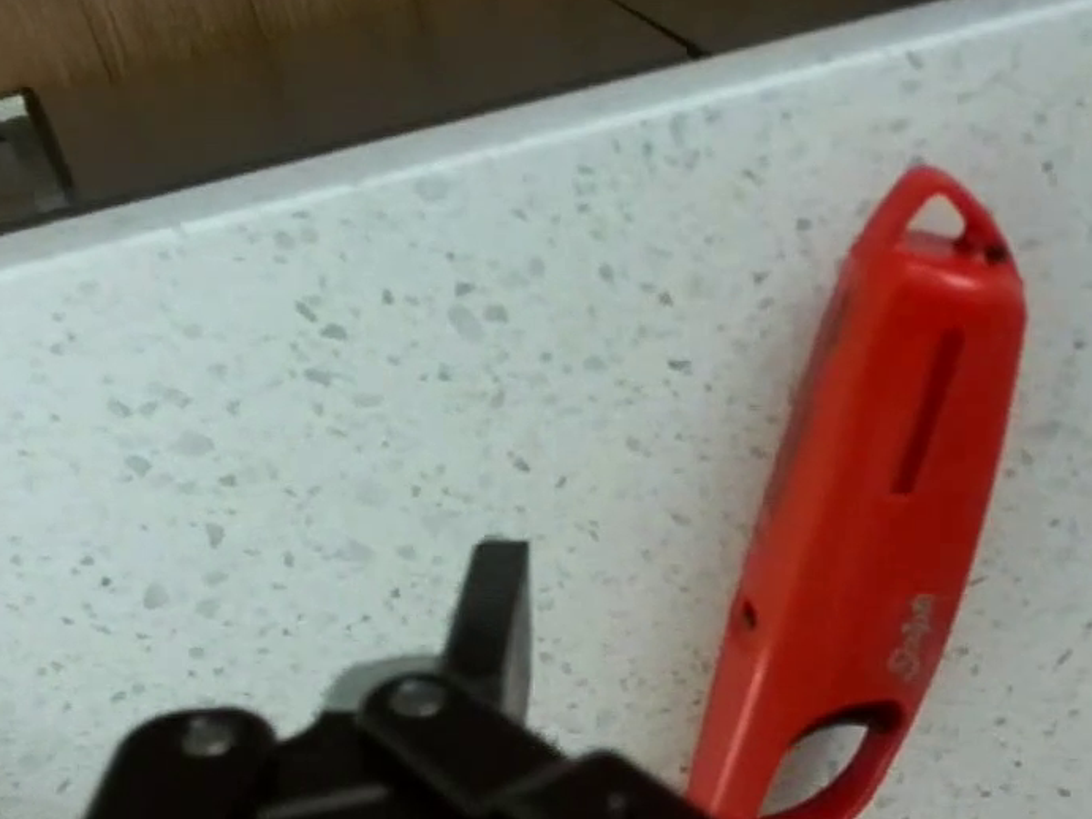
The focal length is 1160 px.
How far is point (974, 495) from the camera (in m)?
0.201
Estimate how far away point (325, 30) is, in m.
1.061
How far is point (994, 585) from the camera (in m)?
0.244
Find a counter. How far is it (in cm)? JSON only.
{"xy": [231, 409], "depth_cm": 20.4}
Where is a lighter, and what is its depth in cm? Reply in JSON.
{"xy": [888, 485], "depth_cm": 19.6}
